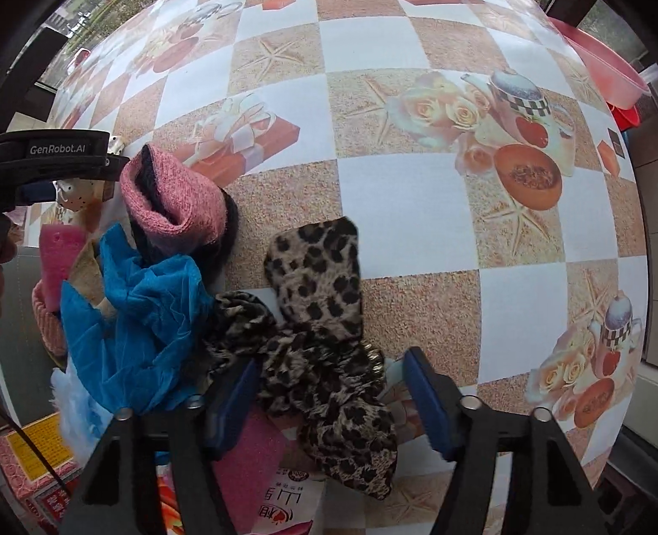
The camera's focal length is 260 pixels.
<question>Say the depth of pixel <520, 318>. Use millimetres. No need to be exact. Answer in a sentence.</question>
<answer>Measured from the camera, pixel <520, 318> is 111 mm away.</answer>
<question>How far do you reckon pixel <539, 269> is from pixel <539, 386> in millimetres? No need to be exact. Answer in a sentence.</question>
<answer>distance from pixel <539, 269> to pixel <539, 386> is roughly 72 mm</answer>
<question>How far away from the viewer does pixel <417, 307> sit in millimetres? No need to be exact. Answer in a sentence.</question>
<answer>From the viewpoint of this photo, pixel <417, 307> is 119 mm away.</answer>
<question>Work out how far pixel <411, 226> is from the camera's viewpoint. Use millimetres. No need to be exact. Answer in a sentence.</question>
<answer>Pixel <411, 226> lies at roughly 121 mm from the camera.</answer>
